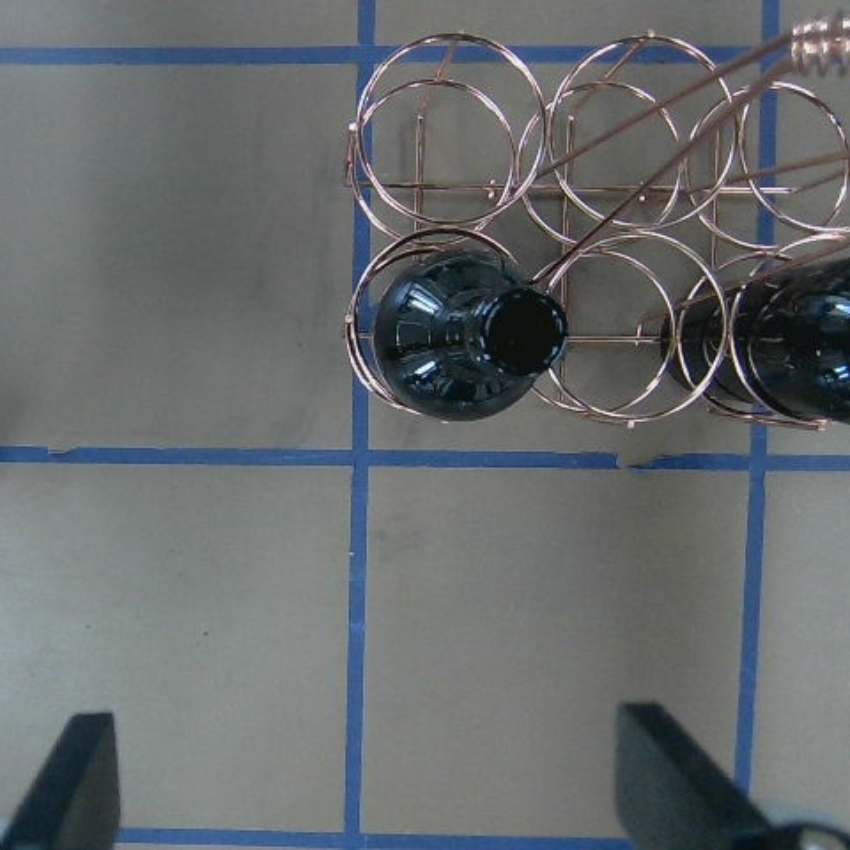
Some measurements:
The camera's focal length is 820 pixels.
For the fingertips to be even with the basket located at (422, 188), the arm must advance 340 mm.
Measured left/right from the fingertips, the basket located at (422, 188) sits 59 mm right.
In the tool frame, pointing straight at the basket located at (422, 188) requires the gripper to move up.
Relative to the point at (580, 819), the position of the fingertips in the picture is higher.
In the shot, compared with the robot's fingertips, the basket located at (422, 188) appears higher.
